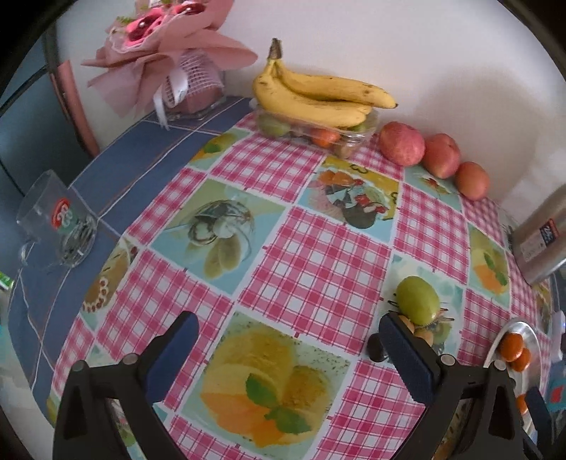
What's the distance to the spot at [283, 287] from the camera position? about 0.200 metres
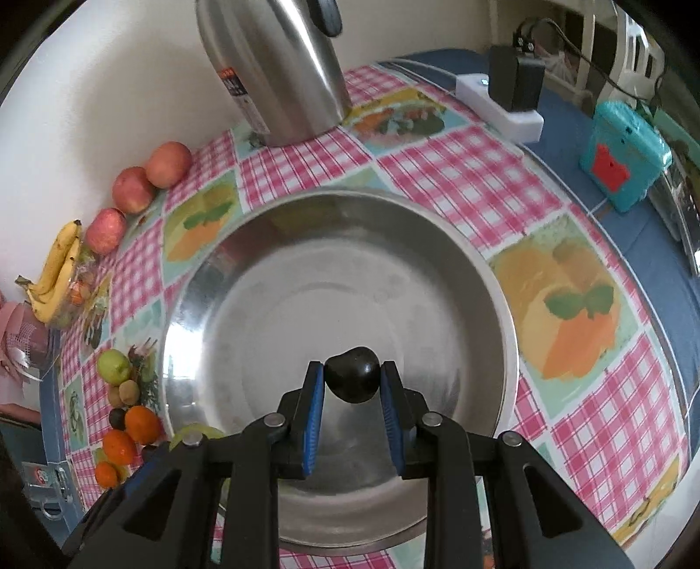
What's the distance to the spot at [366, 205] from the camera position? about 0.171 metres
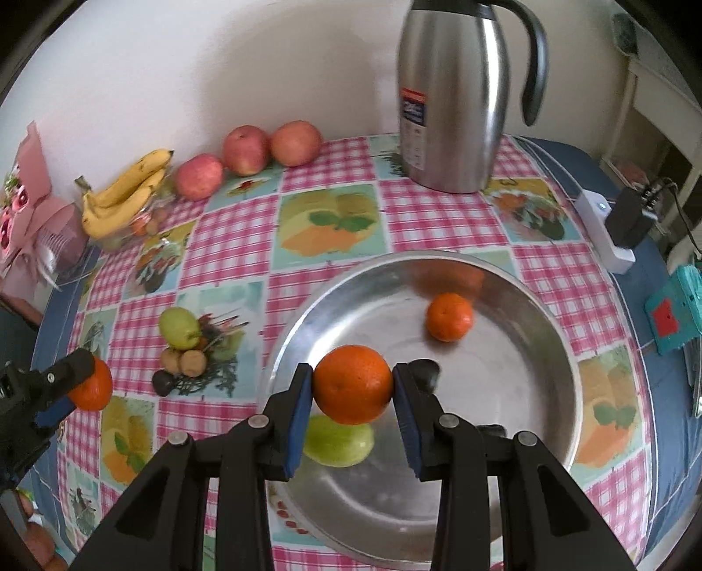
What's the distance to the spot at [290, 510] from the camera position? about 0.130 metres
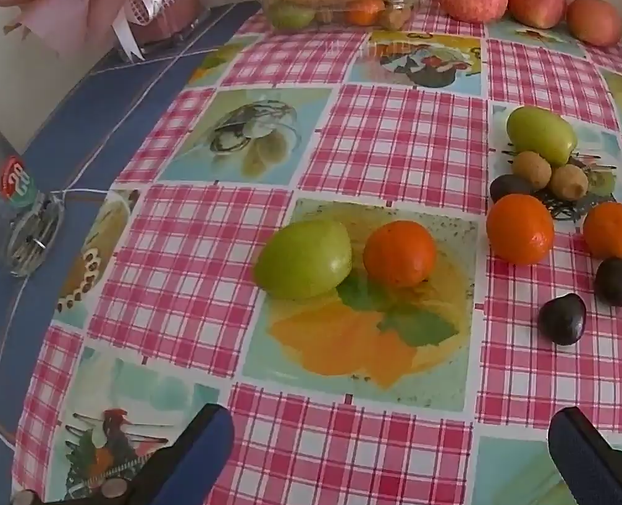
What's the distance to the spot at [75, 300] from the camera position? about 0.243 metres
